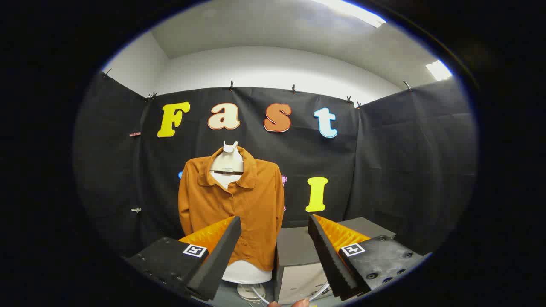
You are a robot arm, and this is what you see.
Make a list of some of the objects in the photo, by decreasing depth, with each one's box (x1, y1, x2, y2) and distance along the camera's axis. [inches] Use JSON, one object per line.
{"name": "yellow letter", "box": [305, 177, 328, 212], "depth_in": 39.1}
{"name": "black curtain", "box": [140, 88, 358, 244], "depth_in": 39.1}
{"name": "yellow letter", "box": [207, 103, 240, 130], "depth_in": 35.3}
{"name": "yellow letter", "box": [157, 102, 190, 137], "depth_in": 31.2}
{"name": "orange button-up shirt", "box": [178, 146, 284, 271], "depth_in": 19.7}

